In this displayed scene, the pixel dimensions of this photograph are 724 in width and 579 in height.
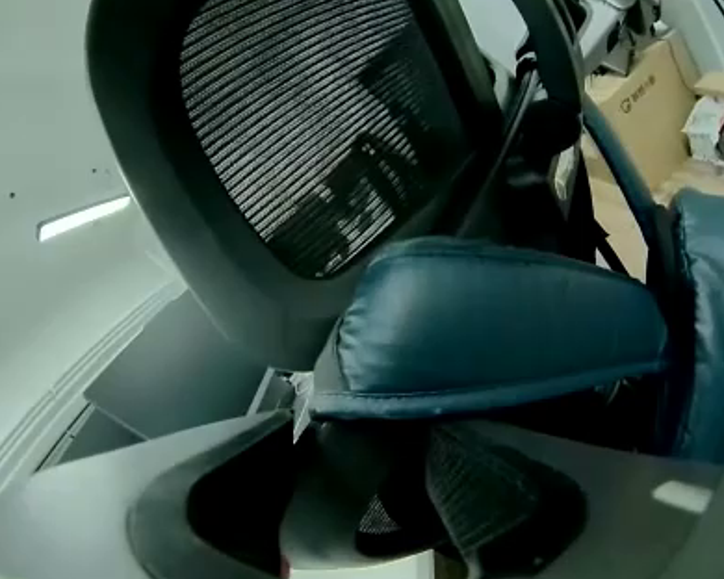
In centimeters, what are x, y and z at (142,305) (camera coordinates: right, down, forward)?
(-275.7, 21.2, 297.1)

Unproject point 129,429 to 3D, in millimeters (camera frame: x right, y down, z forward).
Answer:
(-399, 245, 369)

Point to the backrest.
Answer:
[299, 108]

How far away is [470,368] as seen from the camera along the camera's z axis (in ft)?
0.250

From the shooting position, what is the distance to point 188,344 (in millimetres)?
569

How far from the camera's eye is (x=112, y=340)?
8.046ft

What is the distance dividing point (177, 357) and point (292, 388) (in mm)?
343

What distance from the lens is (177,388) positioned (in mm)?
482

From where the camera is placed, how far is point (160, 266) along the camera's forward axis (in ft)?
11.491

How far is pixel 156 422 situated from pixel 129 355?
0.488ft

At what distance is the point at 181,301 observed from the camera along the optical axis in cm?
62.7

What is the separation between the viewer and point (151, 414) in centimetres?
41.2

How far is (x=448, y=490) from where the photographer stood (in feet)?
0.252
